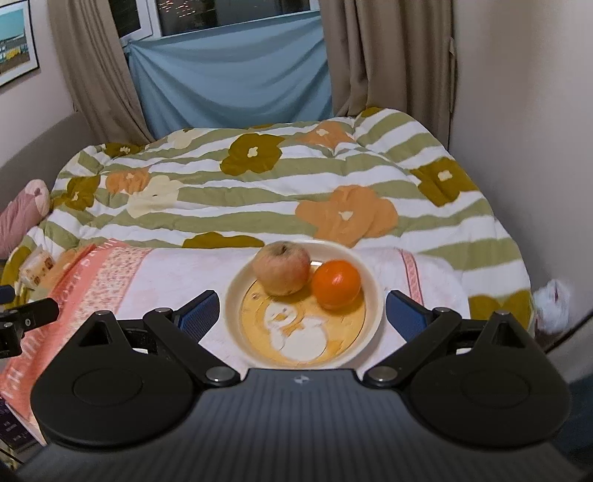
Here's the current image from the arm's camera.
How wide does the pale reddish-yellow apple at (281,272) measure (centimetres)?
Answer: Around 7.2 cm across.
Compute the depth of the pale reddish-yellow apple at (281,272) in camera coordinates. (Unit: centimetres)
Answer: The camera is 32.7 cm from the pale reddish-yellow apple at (281,272).
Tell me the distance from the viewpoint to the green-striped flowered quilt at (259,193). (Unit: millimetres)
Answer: 860 mm from the camera.
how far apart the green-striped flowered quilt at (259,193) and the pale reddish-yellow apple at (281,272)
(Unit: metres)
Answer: roughly 0.568 m
